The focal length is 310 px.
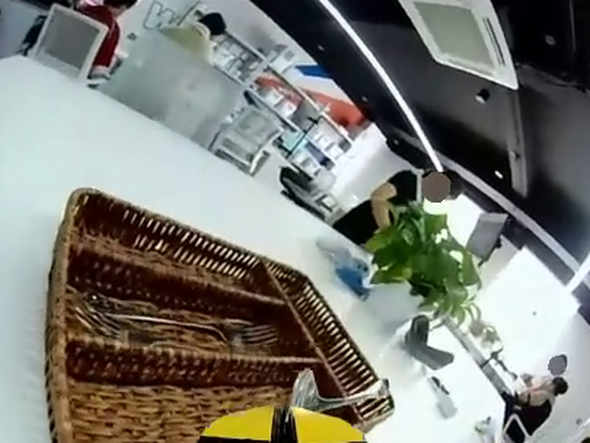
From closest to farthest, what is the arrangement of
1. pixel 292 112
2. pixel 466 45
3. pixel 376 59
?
pixel 466 45, pixel 376 59, pixel 292 112

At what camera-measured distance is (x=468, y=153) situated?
3832 mm

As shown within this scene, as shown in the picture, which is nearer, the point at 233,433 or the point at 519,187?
the point at 233,433

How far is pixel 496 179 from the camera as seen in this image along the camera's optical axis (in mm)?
3745

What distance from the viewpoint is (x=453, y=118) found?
3397mm

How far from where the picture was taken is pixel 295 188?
6.863 feet

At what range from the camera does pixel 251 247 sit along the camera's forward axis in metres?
0.545

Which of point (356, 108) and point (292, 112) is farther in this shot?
point (356, 108)

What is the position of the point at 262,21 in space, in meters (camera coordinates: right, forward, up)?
(-0.417, 3.628, 2.821)

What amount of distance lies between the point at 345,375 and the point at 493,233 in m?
1.756

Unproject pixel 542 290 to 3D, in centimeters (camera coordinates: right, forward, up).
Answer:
(358.0, 328.2, -86.4)

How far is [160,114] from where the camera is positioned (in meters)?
0.932

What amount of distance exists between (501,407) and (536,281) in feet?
11.351

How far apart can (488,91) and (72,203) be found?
3.356 m

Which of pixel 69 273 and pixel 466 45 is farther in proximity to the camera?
pixel 466 45

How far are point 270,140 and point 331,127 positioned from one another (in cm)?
228.6

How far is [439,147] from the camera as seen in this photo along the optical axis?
4352 millimetres

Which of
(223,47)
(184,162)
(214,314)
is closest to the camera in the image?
(214,314)

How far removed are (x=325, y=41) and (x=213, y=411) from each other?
4502 mm

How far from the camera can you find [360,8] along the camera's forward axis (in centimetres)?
265.9

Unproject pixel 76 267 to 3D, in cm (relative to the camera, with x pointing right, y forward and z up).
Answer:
(-16.1, 18.4, -2.9)

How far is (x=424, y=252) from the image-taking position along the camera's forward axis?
2.145 feet

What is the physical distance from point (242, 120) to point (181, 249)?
2.506m
